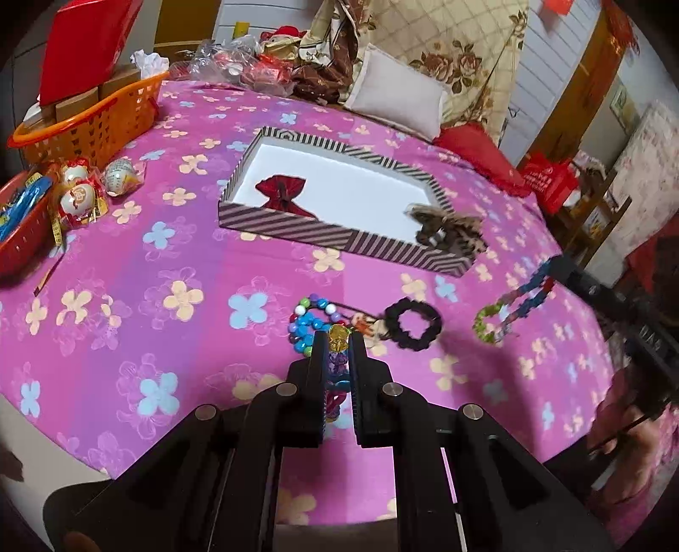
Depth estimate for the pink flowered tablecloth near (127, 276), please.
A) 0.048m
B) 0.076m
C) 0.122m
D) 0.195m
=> D)
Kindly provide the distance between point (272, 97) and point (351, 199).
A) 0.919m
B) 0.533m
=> B)
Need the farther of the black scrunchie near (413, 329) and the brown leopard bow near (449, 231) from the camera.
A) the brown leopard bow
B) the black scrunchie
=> A)
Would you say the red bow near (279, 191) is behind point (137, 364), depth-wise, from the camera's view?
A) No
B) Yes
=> B)
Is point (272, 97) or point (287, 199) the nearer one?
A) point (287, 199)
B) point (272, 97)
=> A)
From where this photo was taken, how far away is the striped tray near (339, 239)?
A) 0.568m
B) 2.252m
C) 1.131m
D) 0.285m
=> D)
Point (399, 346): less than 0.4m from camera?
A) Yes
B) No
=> A)
